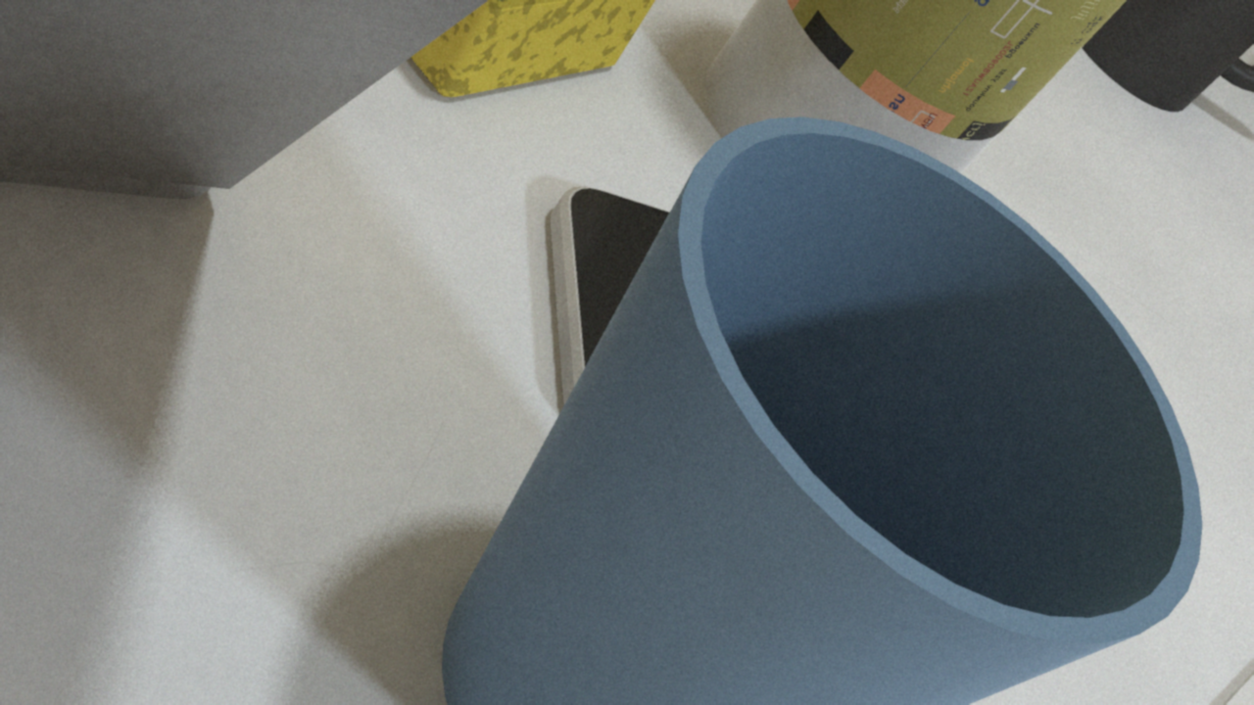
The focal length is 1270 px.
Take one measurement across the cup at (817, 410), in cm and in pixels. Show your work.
True size ≈ 8.3 cm
Edge pixels: (561, 410), (1173, 410)
Apparent size = 1173 - 561 = 612 px
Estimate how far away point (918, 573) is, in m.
0.130
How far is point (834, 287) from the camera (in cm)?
19.7
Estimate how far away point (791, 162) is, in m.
0.175
